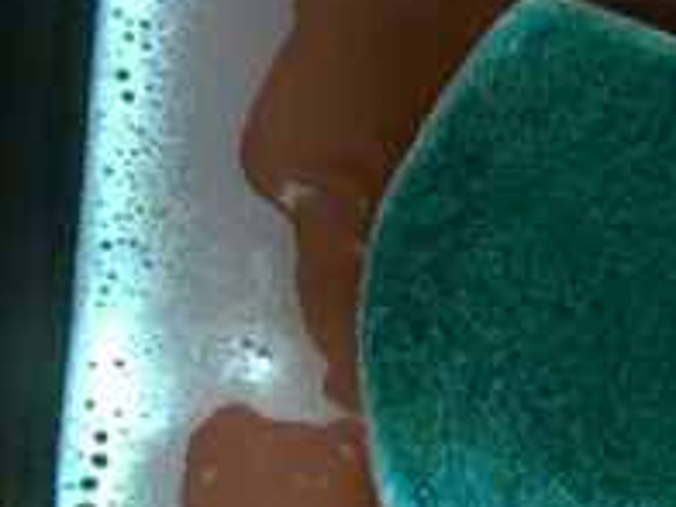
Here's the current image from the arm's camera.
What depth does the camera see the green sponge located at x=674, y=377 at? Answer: roughly 4.3 inches
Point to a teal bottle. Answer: teal bottle not visible
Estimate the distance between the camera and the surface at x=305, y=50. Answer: roughly 5.5 inches
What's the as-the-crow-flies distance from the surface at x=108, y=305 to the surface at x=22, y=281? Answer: roughly 0.5 inches
